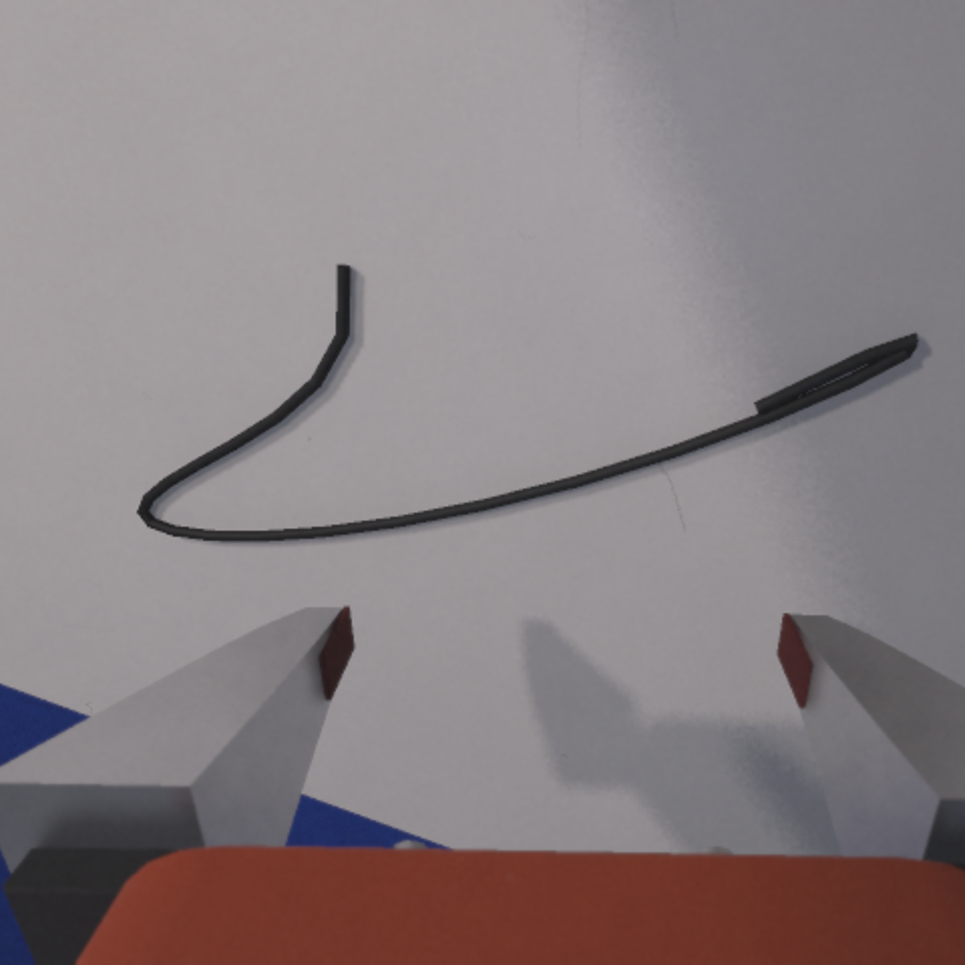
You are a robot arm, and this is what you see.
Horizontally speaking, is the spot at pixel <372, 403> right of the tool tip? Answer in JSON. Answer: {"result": false}
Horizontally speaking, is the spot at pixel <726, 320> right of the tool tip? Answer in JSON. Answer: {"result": true}
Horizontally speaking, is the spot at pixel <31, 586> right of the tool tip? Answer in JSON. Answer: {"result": false}
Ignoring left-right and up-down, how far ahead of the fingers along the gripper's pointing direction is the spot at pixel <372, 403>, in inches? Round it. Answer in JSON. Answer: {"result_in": 3}
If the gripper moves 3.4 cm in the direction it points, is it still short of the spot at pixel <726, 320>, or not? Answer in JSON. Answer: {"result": true}
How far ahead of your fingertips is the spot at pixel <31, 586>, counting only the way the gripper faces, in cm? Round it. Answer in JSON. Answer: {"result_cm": 10}
